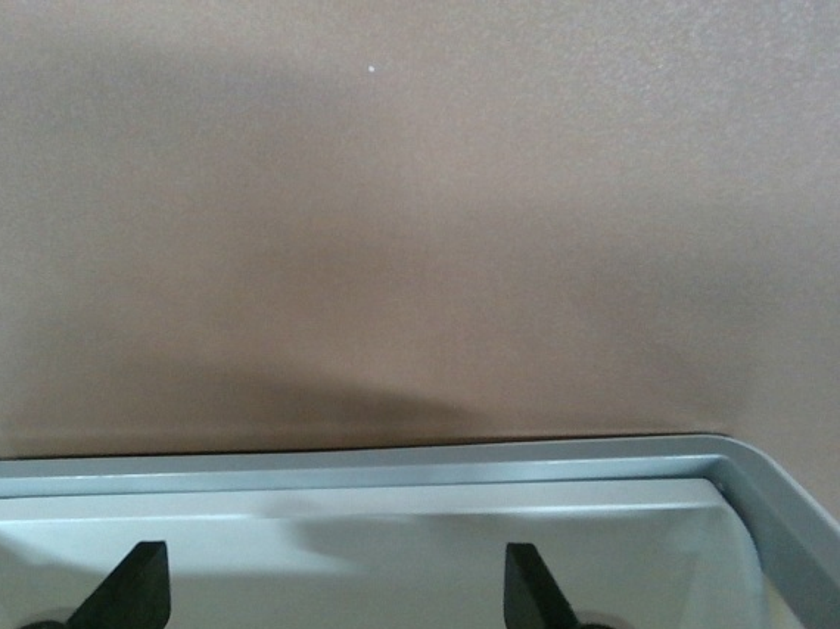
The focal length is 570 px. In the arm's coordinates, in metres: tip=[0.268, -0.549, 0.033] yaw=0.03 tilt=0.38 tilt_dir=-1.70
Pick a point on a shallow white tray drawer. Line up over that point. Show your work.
Shallow white tray drawer: at (338, 467)
Spot straight below the gripper: (343, 533)
Offset right in the picture ≈ -0.003 m
Offset up in the picture ≈ 0.015 m
Picture right, in the arm's axes = (cos(yaw), sin(yaw)) = (cos(0.03), sin(0.03)) = (1.000, 0.030)
Picture up, in the arm's axes = (-sin(yaw), cos(yaw)) = (-0.030, 1.000)
Move = offset right × picture right + offset up × picture up = -0.003 × (1.000, 0.030) + 0.015 × (-0.030, 1.000) = (-0.003, 0.015) m
Target = tip + move = (0.268, -0.549) + (-0.003, 0.015) = (0.265, -0.534) m
Length of the move = √((-0.003)² + 0.015²) = 0.015 m
Already lined up (within 0.02 m)? 0.015 < 0.02, so yes
